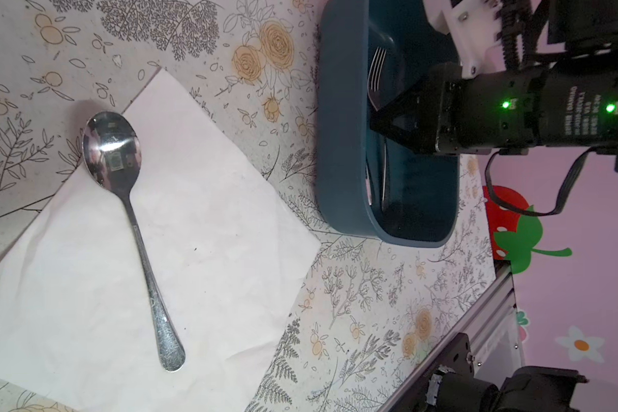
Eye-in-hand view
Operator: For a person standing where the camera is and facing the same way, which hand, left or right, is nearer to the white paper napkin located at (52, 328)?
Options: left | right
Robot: left
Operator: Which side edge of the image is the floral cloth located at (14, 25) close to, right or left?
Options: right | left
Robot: left
